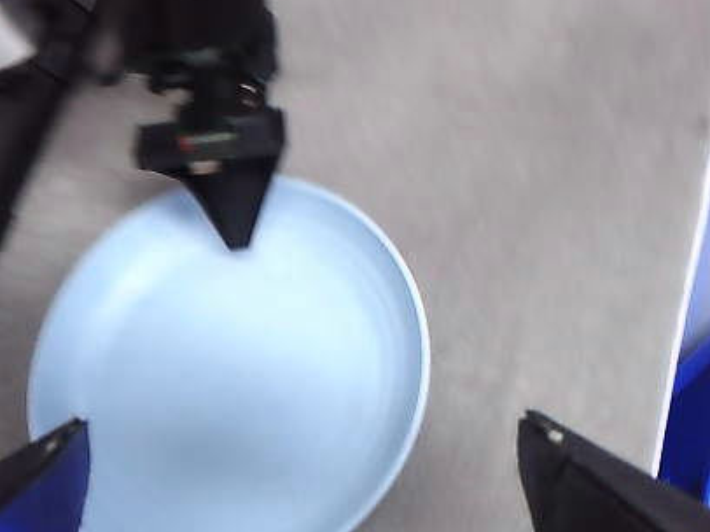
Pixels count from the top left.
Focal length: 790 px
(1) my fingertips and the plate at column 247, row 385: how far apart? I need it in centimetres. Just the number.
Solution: 26.1
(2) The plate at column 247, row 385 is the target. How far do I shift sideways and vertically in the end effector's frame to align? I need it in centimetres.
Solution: 2.9 to the left; 11.3 down
